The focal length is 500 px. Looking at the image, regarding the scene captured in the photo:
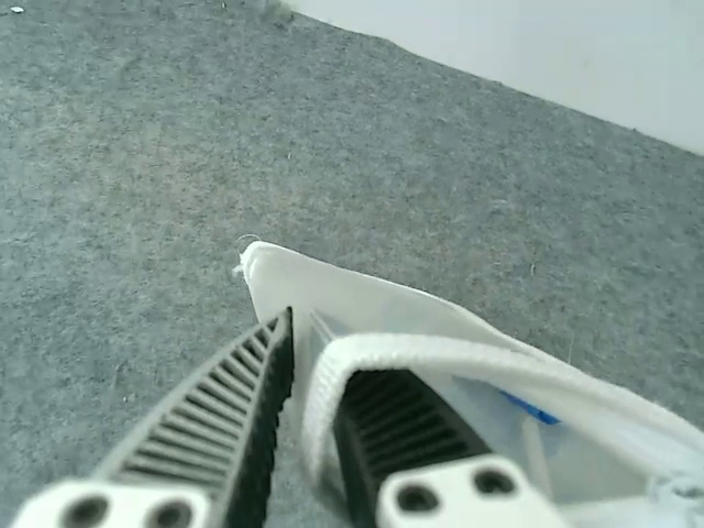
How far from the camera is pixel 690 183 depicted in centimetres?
37.4

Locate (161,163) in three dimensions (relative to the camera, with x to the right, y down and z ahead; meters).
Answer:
(-0.123, -0.067, 0.324)

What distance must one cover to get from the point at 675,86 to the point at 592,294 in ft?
0.568

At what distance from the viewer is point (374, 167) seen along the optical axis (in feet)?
1.127

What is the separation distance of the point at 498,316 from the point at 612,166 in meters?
0.161

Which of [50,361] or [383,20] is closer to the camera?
[50,361]

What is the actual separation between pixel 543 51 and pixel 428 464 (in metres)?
0.369

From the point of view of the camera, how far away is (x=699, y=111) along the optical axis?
366mm

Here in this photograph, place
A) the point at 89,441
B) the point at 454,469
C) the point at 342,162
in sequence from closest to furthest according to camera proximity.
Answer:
the point at 454,469 → the point at 89,441 → the point at 342,162

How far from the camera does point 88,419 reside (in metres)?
0.250

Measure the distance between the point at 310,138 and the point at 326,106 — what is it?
0.032m

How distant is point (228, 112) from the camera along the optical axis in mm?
350

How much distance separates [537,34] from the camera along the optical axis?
367mm

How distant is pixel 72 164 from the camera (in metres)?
0.316

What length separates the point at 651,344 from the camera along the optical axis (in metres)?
0.308

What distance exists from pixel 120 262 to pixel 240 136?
0.382 ft

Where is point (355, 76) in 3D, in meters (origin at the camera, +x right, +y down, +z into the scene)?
(0.004, -0.145, 0.380)

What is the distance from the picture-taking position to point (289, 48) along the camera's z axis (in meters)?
0.384

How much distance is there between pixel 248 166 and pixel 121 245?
94mm

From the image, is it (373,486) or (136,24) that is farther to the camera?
(136,24)

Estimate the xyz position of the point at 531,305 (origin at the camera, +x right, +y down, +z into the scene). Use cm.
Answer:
(11.3, 2.4, 31.1)

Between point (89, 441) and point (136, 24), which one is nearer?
point (89, 441)

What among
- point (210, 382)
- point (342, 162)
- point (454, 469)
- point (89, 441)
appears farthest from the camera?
point (342, 162)
